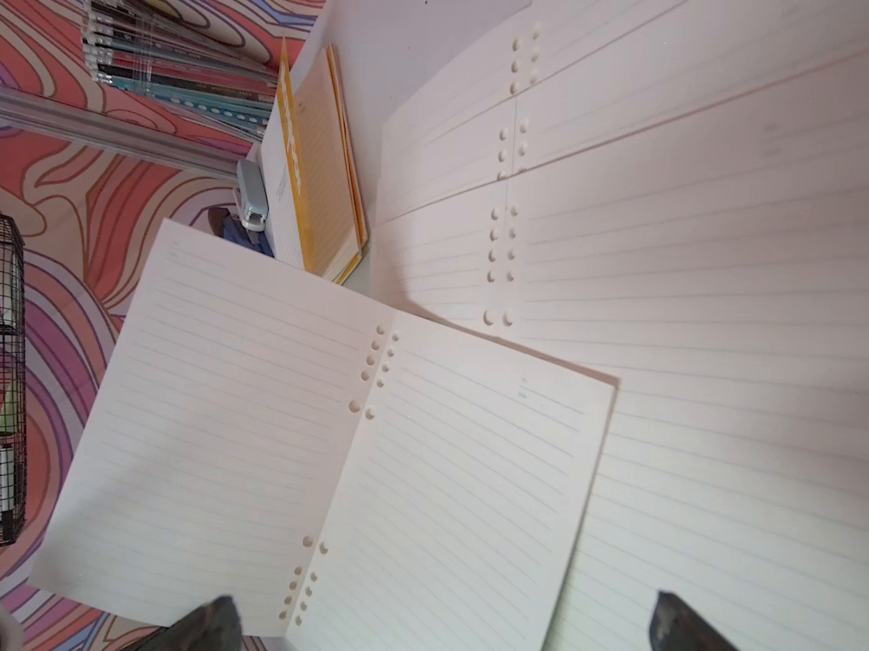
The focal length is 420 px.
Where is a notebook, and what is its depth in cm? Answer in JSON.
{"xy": [331, 461], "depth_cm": 28.9}
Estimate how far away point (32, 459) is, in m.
0.61
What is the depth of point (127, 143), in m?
0.68
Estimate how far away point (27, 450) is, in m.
0.61
